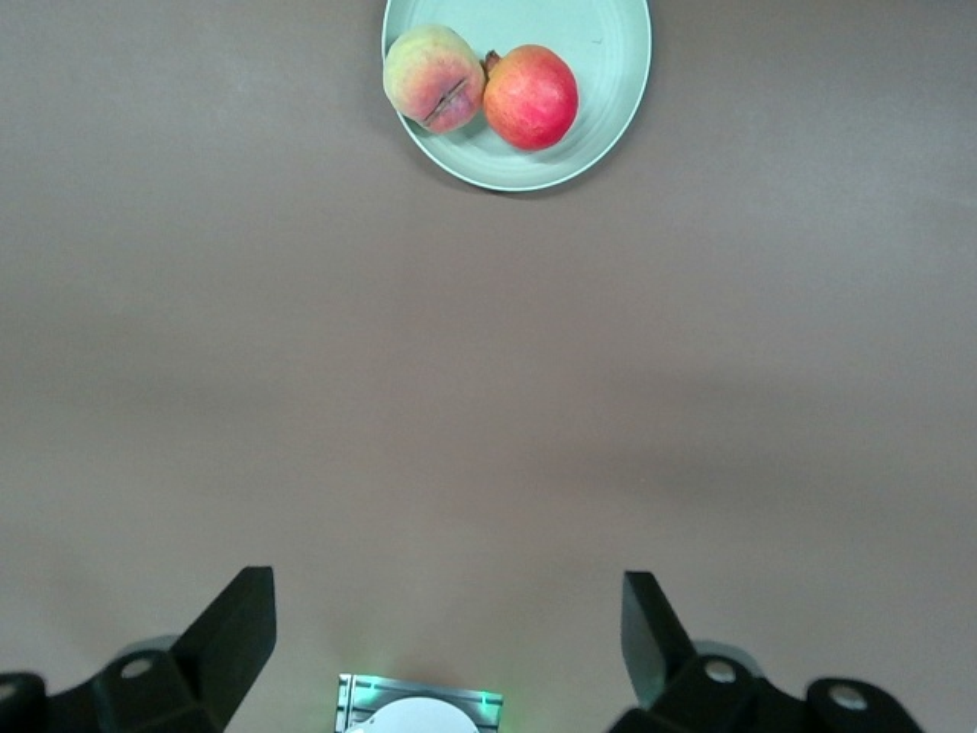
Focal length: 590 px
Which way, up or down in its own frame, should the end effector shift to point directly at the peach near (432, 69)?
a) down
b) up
b

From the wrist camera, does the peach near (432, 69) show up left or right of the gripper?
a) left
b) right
a

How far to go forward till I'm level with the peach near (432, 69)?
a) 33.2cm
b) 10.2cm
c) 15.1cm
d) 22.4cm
a

